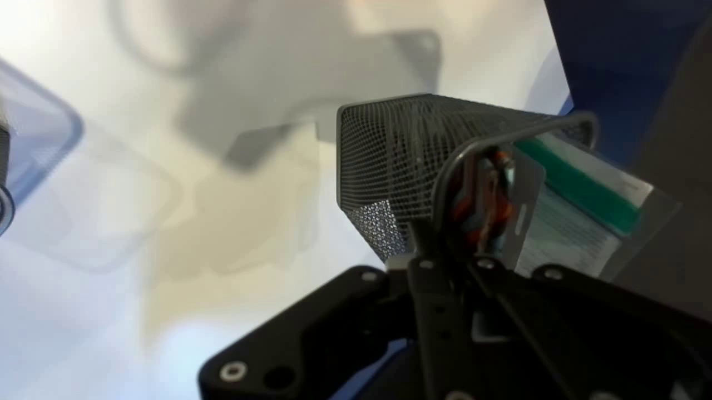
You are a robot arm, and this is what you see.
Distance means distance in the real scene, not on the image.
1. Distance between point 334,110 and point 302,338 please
Around 0.287 m.
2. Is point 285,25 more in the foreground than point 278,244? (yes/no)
Yes.
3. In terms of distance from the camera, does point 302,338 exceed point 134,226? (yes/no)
No.
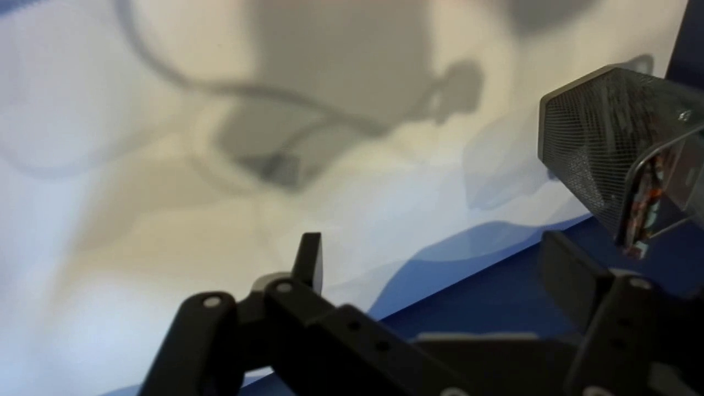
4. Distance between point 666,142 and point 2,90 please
Around 0.358 m.
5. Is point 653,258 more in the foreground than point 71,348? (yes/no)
No.
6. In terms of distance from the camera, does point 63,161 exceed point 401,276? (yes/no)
No.
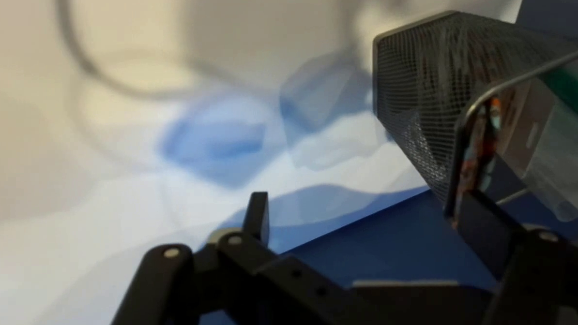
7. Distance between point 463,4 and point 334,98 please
Around 0.112 m.
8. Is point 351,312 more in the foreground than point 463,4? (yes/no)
Yes.
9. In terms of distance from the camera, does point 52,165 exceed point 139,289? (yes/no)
Yes.
